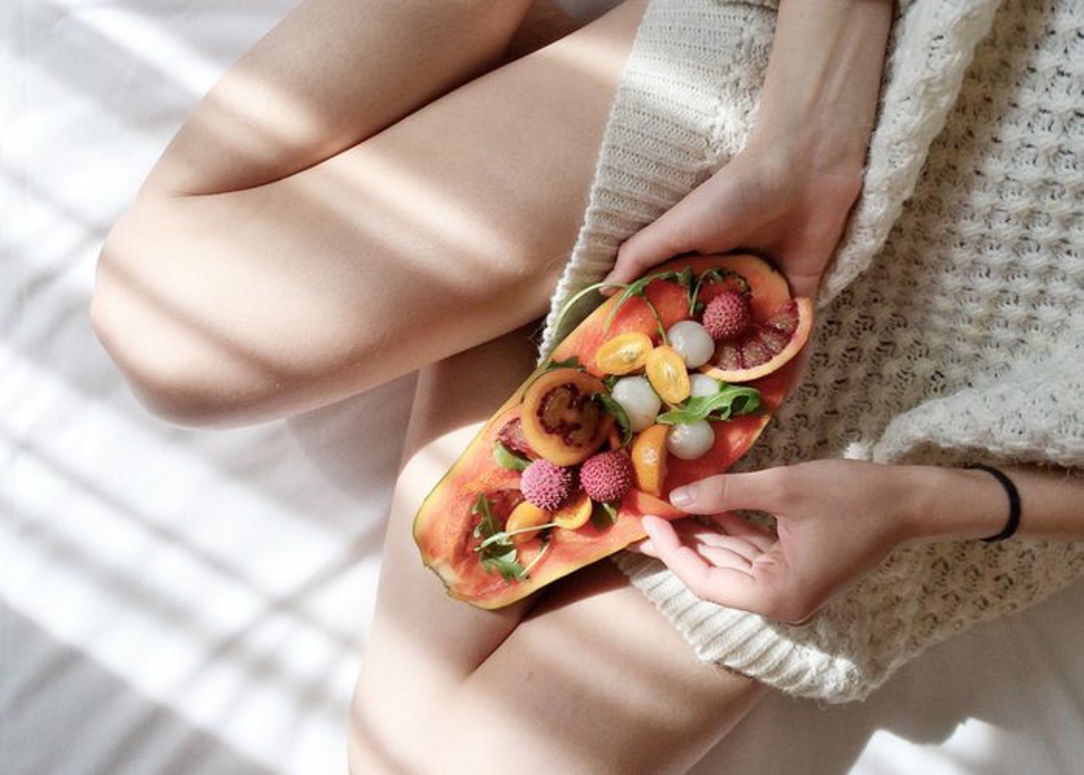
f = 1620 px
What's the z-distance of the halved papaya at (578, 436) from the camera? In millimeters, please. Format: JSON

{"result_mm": 1052}

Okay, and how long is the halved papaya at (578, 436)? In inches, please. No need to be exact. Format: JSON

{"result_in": 12}

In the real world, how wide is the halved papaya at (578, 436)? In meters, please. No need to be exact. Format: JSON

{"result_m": 0.13}

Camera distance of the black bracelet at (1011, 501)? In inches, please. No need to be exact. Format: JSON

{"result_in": 41}

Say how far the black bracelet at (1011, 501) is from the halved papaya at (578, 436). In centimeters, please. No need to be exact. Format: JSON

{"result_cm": 28}

